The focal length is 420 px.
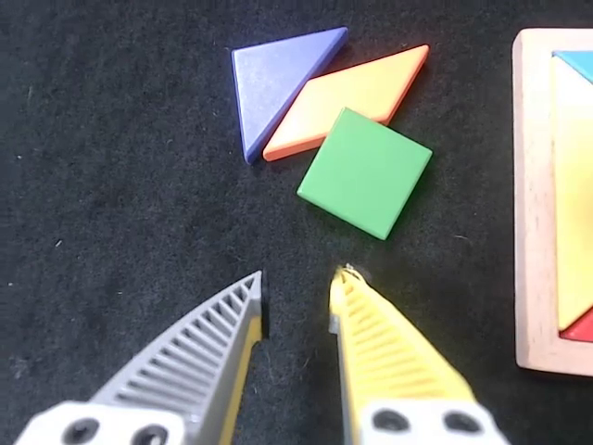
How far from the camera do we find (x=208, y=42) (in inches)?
7.02

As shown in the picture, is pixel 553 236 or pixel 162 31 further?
pixel 162 31

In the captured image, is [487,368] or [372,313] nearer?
[372,313]

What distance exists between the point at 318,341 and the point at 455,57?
11.9cm

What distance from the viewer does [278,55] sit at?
0.532 ft

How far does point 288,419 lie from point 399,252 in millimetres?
69

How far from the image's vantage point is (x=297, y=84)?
15.9 centimetres

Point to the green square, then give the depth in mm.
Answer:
(364, 173), 145 mm

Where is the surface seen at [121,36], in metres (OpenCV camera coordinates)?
(-0.072, -0.079, 0.185)

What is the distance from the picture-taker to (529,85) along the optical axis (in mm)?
154

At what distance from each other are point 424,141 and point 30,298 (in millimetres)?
163

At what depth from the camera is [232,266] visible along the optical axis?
15.7 centimetres

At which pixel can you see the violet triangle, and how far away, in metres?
(269, 80), 0.161 metres

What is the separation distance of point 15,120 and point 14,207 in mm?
39

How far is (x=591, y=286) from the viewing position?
0.14m

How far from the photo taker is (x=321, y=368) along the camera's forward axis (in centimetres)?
14.6

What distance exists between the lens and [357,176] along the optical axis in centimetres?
14.5

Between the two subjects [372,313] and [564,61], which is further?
[564,61]

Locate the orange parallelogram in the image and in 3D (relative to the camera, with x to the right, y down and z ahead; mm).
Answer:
(357, 88), at (26, -48, 156)

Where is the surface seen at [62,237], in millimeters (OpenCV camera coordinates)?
(-89, 8, 168)
